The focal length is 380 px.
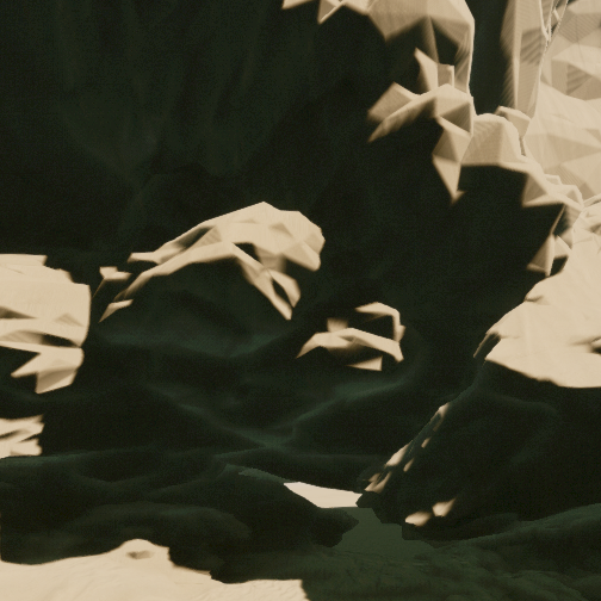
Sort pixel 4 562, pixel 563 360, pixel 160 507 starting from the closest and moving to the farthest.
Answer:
pixel 563 360, pixel 4 562, pixel 160 507

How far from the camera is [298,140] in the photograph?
12471 mm

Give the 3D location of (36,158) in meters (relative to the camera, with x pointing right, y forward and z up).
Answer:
(-11.11, 15.75, 5.99)

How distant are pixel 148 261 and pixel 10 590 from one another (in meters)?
9.01

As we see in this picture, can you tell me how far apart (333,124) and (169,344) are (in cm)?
895

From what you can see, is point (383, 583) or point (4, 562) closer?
point (4, 562)

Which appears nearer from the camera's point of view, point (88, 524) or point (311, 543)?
point (88, 524)

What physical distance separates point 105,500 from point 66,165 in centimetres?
1384

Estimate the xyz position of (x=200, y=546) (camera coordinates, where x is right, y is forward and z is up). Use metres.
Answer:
(-3.35, 12.71, -8.25)

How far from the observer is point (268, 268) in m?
10.7

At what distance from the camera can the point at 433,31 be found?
11994mm

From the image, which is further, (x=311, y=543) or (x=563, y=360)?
(x=311, y=543)

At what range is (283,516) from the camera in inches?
639

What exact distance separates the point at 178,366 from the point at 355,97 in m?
10.4

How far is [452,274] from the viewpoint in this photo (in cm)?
1265

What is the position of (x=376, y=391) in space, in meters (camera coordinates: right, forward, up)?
(2.83, 14.42, -3.43)

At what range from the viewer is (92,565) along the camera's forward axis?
10616mm

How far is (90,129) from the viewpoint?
15.5 meters

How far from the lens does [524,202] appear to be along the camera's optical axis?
11.6m

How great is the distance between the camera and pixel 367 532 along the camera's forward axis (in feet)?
222

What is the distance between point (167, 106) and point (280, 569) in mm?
17120

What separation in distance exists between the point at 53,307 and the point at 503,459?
12832mm

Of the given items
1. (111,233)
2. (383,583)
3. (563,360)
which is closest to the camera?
(563,360)
